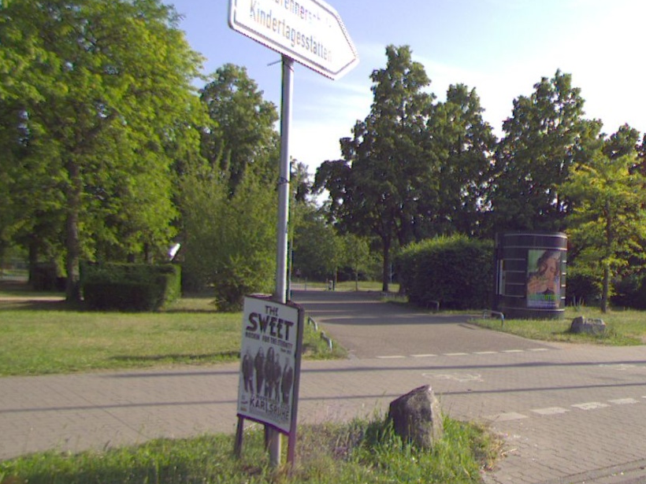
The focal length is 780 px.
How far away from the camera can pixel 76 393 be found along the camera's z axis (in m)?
8.38

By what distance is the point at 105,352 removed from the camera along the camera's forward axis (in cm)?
1203

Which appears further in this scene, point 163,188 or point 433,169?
point 433,169

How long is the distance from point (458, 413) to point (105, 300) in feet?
61.2

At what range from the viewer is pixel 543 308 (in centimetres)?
2299

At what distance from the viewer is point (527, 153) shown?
1852 inches

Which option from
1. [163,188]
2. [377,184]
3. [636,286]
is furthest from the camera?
[377,184]

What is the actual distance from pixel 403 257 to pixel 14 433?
27975 millimetres

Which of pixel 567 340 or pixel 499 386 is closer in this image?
pixel 499 386

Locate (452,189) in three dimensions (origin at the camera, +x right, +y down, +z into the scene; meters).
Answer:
(7.56, -2.96, 45.04)

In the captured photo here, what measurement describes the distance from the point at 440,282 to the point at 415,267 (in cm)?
183

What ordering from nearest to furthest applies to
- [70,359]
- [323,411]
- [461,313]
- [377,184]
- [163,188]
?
[323,411] < [70,359] < [461,313] < [163,188] < [377,184]

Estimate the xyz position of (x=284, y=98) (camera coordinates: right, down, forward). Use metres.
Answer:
(-0.25, -0.98, 5.74)

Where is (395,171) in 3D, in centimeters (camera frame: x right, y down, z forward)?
(427, -401, 4597)

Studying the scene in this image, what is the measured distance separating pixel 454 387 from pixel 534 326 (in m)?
10.4

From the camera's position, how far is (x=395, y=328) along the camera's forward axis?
18.9 meters

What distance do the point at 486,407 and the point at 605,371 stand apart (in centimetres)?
382

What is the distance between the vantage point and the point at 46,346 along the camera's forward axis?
12.8 meters

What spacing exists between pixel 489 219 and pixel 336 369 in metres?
36.7

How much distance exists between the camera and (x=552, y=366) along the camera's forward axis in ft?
38.2

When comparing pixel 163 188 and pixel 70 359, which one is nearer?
pixel 70 359

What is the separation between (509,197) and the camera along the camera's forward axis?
146ft

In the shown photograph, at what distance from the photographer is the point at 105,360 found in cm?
1099
